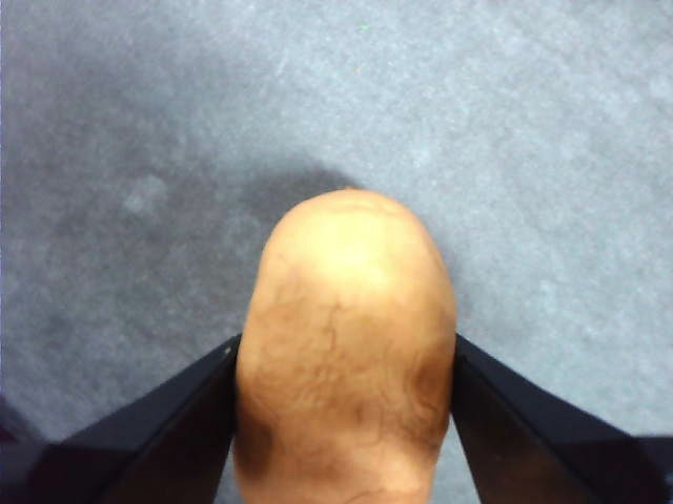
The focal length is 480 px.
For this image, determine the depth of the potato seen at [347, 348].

Approximately 9.6 centimeters.

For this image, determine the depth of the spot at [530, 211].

Approximately 17.3 centimeters.

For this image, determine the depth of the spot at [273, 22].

Approximately 18.1 centimeters.

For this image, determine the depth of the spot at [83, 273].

Approximately 17.4 centimeters.

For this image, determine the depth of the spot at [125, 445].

Approximately 7.6 centimeters.

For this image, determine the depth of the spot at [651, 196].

Approximately 17.3 centimeters.

